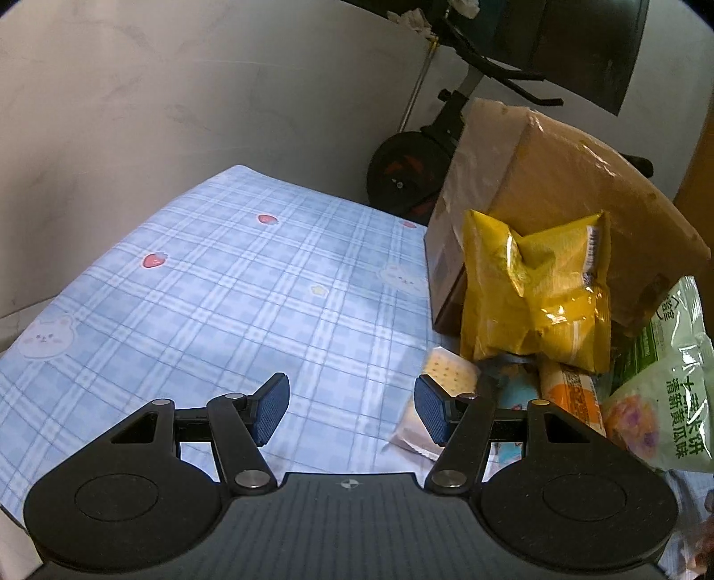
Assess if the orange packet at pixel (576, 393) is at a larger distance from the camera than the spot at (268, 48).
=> No
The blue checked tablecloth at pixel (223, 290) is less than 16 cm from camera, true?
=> No
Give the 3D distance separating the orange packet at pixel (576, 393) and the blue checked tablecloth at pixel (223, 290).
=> 32.5 cm
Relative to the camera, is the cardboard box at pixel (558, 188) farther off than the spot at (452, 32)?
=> No
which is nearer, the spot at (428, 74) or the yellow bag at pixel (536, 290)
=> The yellow bag at pixel (536, 290)
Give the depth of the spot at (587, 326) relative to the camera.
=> 21.0 cm
